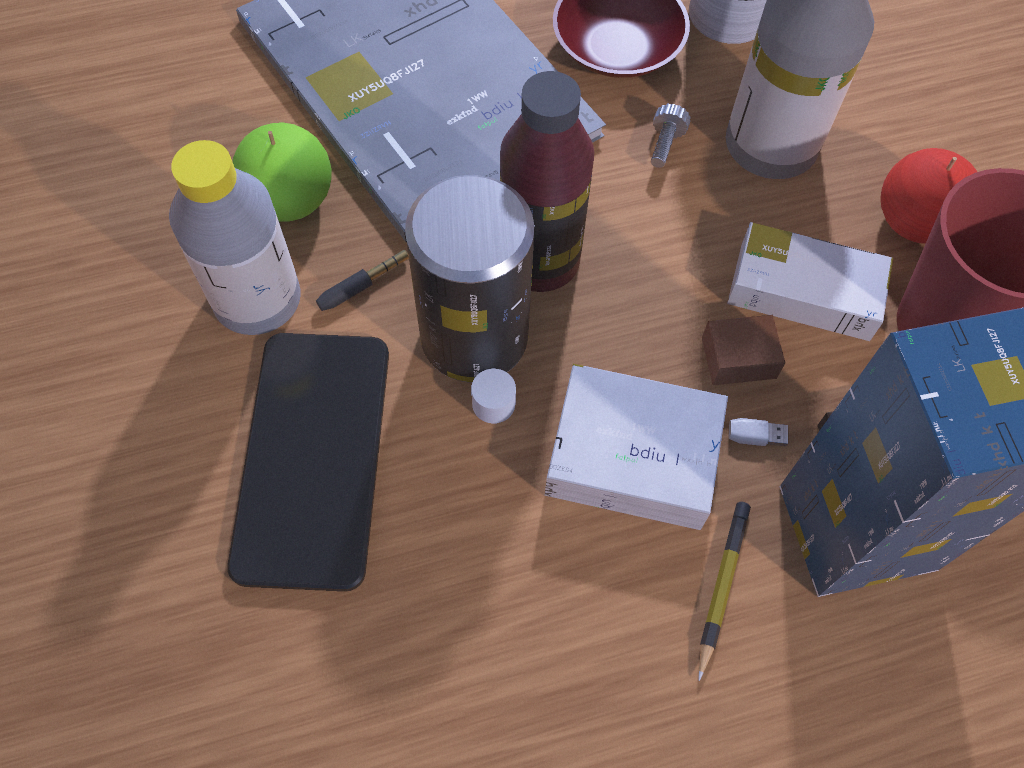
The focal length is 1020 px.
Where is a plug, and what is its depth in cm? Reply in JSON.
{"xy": [758, 432], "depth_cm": 59.2}
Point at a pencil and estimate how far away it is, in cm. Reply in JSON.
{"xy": [723, 584], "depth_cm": 55.4}
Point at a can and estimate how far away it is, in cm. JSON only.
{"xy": [471, 274], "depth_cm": 50.5}
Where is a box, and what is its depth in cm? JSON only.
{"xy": [915, 456], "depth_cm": 41.9}
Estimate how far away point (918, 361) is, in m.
0.414
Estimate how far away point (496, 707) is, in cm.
53.1
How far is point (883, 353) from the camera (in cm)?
43.0
